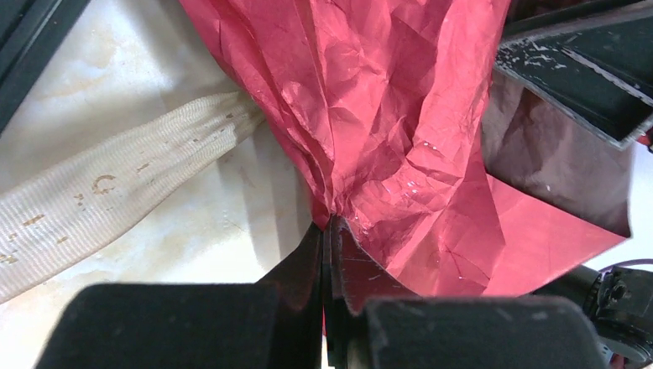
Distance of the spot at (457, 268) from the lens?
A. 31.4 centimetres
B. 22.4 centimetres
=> B
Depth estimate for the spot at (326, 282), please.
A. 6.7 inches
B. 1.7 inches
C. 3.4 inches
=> C
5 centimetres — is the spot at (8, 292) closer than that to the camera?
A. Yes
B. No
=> B
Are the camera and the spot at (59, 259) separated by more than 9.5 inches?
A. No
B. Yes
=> A
